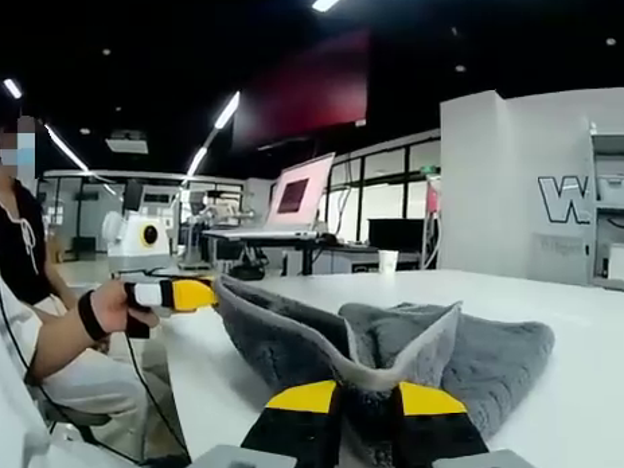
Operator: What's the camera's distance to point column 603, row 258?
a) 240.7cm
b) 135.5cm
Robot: b)
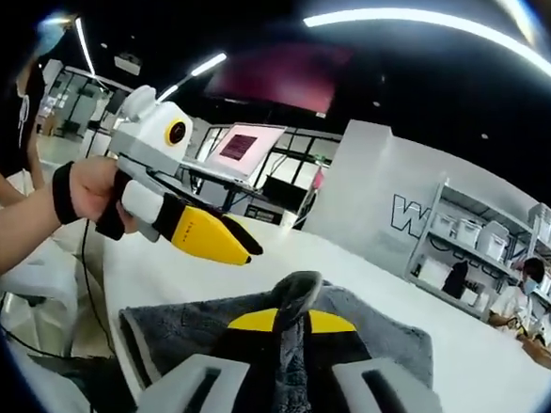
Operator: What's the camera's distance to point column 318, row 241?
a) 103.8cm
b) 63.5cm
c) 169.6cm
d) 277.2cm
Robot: a)
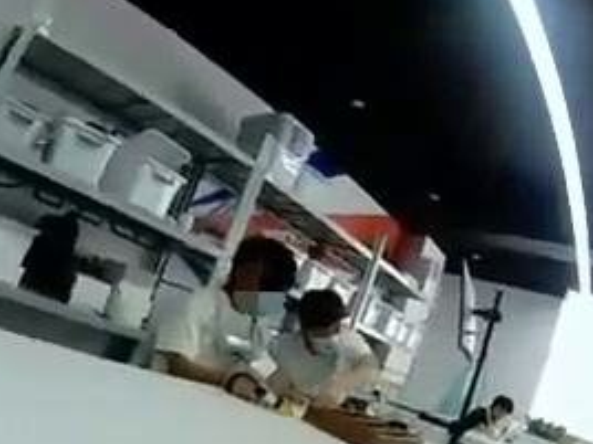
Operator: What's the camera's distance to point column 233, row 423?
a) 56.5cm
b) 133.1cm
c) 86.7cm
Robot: c)
